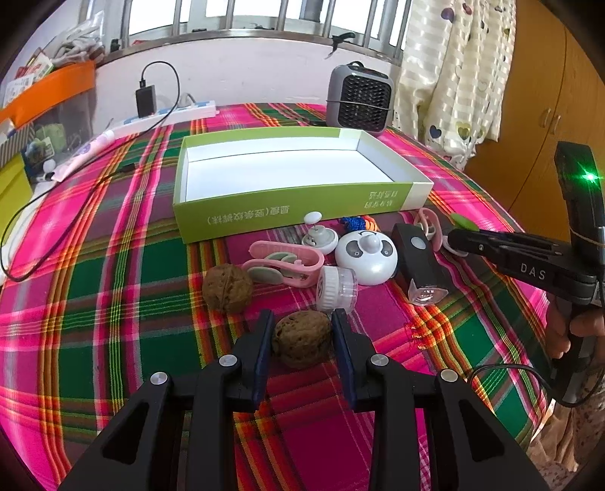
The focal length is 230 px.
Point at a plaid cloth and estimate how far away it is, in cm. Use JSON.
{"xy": [114, 311], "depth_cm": 11.2}
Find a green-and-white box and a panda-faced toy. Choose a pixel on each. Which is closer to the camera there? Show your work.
Green-and-white box: at (248, 179), depth ≈ 22.0 cm
Panda-faced toy: at (368, 253), depth ≈ 14.8 cm
Depths: 14.8 < 22.0
Answer: panda-faced toy
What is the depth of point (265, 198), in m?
0.151
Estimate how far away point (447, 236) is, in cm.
19.3
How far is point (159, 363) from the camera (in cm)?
9.9
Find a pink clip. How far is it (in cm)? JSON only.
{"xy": [425, 215], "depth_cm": 19.7}
